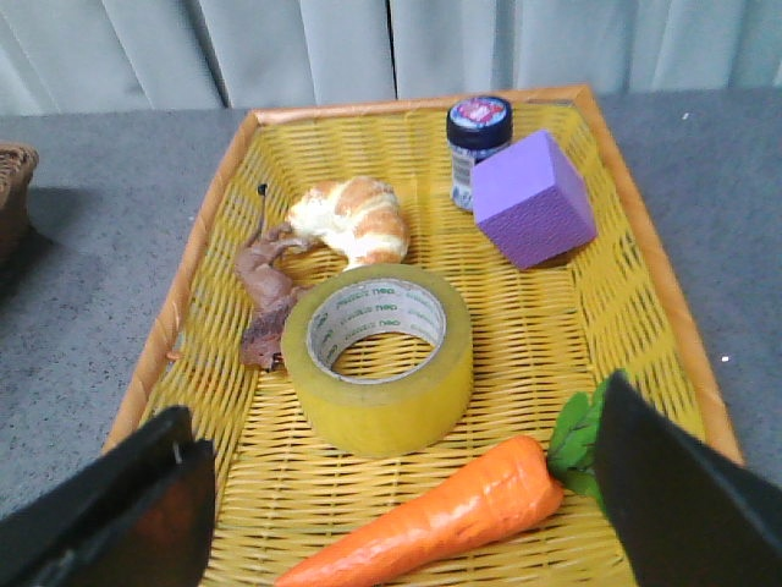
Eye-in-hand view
Q: Sweeping your eyes left to right across the picture, which one do you see second, the tape or the purple block @ x=530, y=202?
A: The purple block
Q: If y counts upward from the bottom of the image, does min(y of the purple block @ x=530, y=202, y of the tape) equal the y of the purple block @ x=530, y=202?
A: No
Q: With x increasing to the right across the image, is the x-coordinate of the tape less than that of the purple block @ x=530, y=202?
A: Yes
